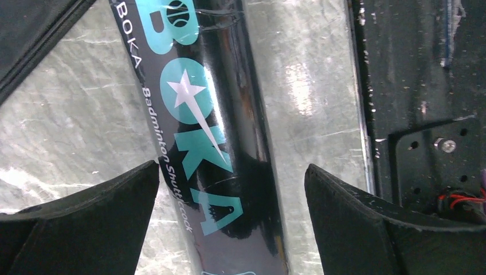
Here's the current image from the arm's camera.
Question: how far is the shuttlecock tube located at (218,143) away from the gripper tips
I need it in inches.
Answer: I estimate 1.6 inches.

